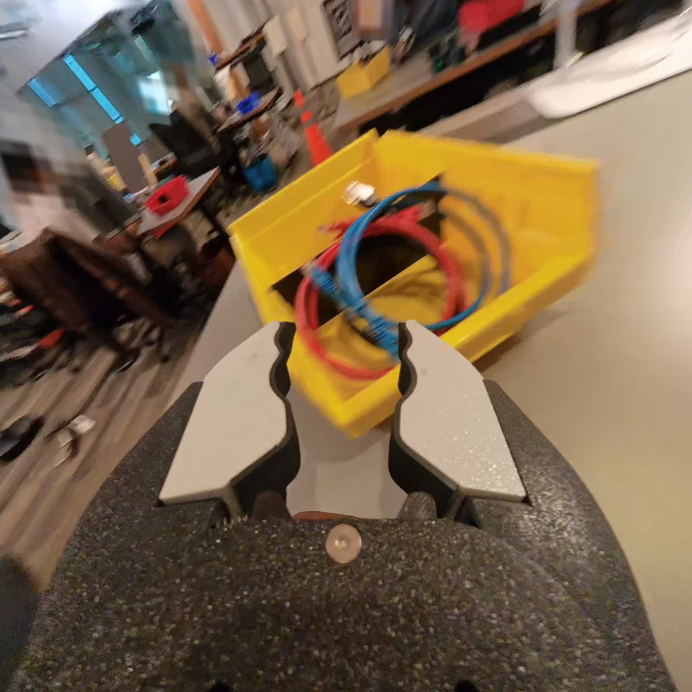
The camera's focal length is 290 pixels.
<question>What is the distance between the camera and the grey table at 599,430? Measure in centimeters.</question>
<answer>17.9</answer>
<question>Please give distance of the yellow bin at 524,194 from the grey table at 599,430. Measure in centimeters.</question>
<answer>16.2</answer>
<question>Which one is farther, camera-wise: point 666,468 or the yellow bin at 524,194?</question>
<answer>yellow bin at 524,194</answer>
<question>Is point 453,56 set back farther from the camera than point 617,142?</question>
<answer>yep</answer>
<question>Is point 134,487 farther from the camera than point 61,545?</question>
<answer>nope</answer>
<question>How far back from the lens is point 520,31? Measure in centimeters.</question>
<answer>120.2</answer>
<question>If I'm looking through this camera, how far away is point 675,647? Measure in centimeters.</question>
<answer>12.4</answer>
